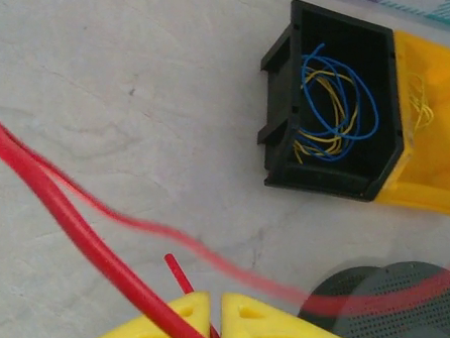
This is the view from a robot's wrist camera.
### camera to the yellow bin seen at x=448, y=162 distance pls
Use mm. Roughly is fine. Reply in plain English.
458 millimetres from the camera.

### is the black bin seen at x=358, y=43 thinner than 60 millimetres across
no

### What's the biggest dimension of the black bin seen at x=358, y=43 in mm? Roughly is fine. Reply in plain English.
182 millimetres end to end.

